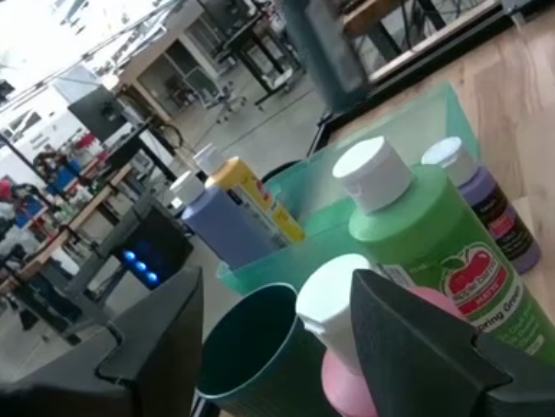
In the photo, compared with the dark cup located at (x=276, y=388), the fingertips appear higher.
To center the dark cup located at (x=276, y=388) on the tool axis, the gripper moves 0.6 centimeters right and 10.6 centimeters down.
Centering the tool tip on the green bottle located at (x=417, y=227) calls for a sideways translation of 5.9 centimeters right.
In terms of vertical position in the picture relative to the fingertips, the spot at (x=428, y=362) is further down.
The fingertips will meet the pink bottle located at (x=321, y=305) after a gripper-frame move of 1.2 centimeters right, 1.3 centimeters down and 1.8 centimeters forward.
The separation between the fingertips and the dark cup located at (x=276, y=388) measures 14.2 centimeters.
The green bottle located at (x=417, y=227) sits 18.6 centimeters from the camera.
